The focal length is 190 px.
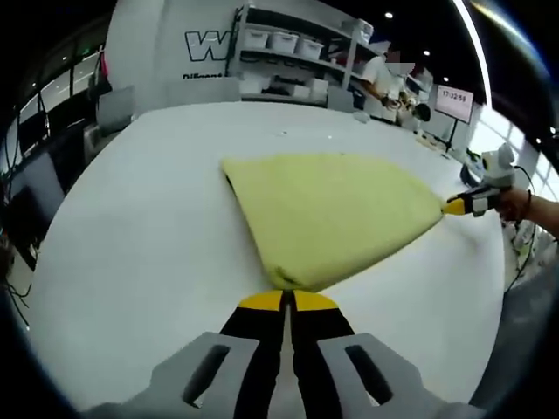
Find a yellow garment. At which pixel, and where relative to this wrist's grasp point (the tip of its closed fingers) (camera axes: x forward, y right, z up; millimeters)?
(336, 214), offset (70, 60, 45)

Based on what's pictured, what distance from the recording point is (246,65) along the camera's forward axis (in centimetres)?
194.7

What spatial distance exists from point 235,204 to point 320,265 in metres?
0.111

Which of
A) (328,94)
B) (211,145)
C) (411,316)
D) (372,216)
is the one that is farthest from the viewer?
(328,94)

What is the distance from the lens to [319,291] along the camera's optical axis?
13.1cm

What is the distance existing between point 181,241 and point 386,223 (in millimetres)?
220

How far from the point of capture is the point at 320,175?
25.7 centimetres

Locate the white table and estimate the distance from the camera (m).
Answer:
[140,236], 0.140 m

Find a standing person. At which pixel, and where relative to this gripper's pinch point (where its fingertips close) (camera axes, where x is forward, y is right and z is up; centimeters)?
(384, 83), offset (99.6, 85.4, 111.3)

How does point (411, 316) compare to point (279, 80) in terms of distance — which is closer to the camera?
point (411, 316)

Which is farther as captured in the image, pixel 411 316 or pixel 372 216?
pixel 372 216

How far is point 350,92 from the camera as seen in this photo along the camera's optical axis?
6.958ft

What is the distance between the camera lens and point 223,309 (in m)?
0.110

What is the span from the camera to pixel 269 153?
12.50 inches

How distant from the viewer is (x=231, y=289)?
12.4 centimetres

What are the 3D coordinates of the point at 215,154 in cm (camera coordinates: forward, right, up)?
(29.0, -11.6, 9.4)

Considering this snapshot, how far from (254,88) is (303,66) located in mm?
1235

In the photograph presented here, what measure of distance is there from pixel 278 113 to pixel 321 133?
0.829 ft

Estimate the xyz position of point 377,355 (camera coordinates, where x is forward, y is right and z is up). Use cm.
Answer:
(4.5, 3.4, -5.3)

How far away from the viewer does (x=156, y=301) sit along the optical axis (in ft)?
0.330
